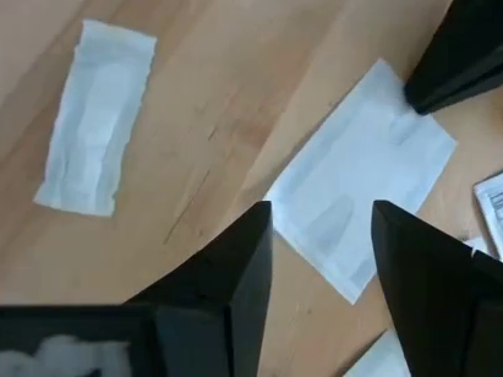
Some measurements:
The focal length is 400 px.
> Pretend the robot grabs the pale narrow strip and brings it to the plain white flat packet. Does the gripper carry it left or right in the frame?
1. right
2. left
1
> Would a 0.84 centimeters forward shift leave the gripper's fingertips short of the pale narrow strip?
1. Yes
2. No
1
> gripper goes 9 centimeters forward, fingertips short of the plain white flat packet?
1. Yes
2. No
2
